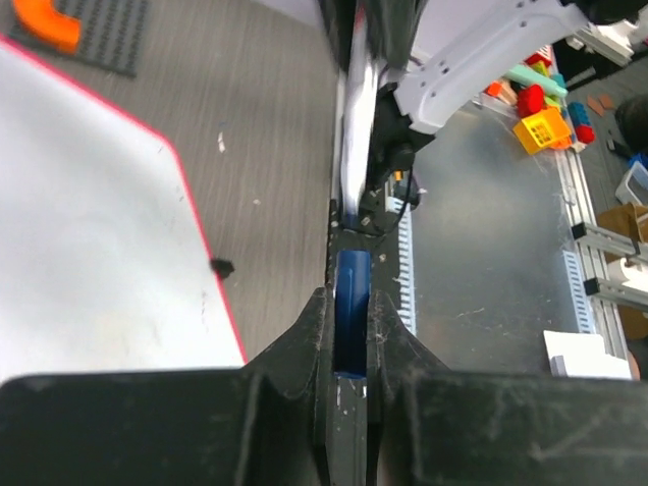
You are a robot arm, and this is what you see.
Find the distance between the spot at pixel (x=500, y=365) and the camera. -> 60.9 cm
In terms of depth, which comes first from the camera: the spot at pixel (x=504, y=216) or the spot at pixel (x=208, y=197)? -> the spot at pixel (x=208, y=197)
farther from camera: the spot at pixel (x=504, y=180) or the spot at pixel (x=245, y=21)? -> the spot at pixel (x=504, y=180)
